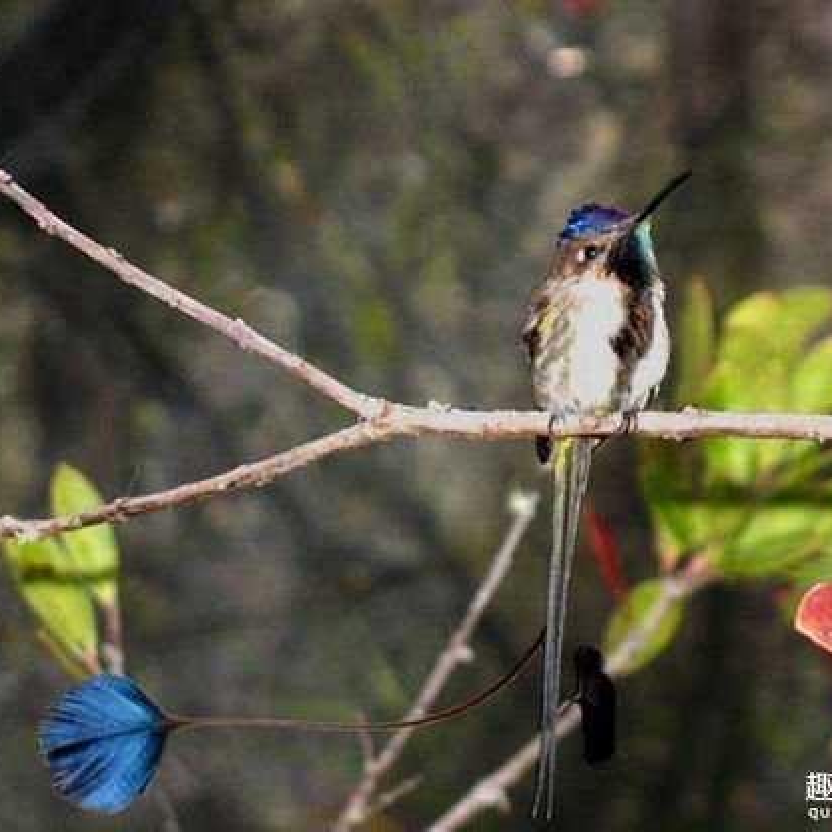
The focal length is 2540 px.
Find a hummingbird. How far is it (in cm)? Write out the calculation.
Position in the image: (590, 377)
Endpoints: (536, 810), (614, 209)
Span in the image = sqrt((614 - 536)^2 + (810 - 209)^2) = 606 px
Physical span: about 14.2 cm
Distance = focal length * physical span / span in the image = 2540 * 14.2 / 606 = 59.5 cm
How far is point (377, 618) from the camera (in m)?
0.863
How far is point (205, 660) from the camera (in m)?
0.806
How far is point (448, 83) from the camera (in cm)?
88.6
